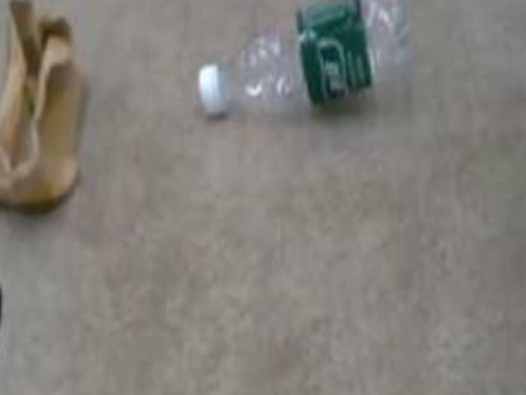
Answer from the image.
- I'd like the real length of the bottle, please.
- 18.3 centimeters.
